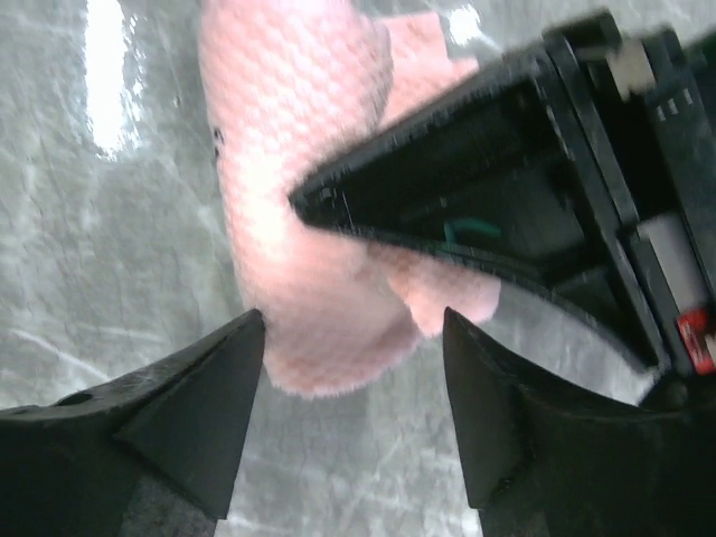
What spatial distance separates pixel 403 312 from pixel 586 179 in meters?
0.082

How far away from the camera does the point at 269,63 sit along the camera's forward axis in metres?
0.125

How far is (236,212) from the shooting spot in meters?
0.141

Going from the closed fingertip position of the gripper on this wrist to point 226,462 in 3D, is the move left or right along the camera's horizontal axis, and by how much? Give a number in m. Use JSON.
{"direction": "left", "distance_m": 0.031}

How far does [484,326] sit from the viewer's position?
0.212m

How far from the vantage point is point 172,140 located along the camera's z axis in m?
0.157

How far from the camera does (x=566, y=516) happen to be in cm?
6.2

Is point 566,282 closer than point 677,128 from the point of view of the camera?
No

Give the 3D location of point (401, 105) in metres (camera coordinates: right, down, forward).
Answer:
(0.013, -0.060, 0.165)

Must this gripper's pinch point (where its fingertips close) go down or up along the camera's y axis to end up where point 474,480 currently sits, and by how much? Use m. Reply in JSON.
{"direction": "down", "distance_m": 0.032}

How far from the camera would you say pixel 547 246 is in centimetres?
12.8

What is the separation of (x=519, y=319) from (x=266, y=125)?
0.502ft

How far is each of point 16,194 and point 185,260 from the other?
0.187 feet

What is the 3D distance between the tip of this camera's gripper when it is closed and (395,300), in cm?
2.4

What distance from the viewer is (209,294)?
17.0 cm

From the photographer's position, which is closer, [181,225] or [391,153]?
[391,153]

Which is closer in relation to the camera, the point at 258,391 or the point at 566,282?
the point at 566,282

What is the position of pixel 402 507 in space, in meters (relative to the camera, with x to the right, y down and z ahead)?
(0.017, 0.119, 0.215)

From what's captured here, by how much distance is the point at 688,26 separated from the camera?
8.63 inches

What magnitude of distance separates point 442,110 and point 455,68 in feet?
0.252

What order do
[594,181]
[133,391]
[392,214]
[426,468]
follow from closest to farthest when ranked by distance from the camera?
[133,391] < [594,181] < [392,214] < [426,468]

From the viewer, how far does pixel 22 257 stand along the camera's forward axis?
149mm

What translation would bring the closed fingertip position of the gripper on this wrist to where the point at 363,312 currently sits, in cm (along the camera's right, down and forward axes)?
(0.4, -0.2, 0.7)

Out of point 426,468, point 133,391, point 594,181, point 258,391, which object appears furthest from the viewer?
point 426,468

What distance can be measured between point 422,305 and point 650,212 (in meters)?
0.086

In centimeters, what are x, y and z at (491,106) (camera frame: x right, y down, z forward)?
(3.2, -4.1, 11.2)

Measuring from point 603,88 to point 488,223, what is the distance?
0.146 ft
